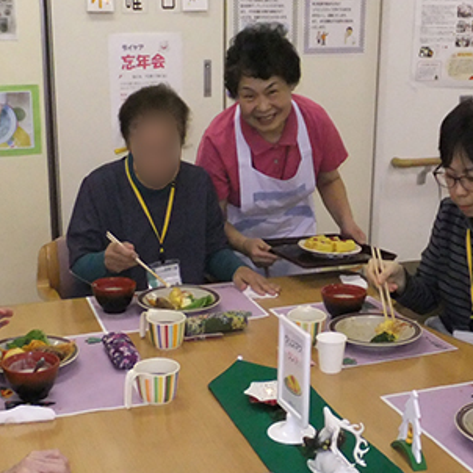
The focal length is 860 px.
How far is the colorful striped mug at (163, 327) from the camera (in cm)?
223.4
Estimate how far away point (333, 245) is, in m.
2.82
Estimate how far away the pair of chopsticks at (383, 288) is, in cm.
237.7
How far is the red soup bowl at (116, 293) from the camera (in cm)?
249.0
